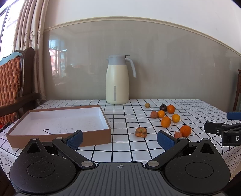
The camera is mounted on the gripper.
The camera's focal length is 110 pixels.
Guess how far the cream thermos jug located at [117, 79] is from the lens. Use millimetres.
596 millimetres
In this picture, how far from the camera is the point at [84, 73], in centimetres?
72.1 centimetres
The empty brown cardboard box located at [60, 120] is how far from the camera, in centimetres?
41.8 centimetres
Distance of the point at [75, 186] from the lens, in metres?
0.040 metres
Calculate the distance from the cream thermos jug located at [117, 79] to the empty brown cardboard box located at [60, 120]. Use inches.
13.9 inches
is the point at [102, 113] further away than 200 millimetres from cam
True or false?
true
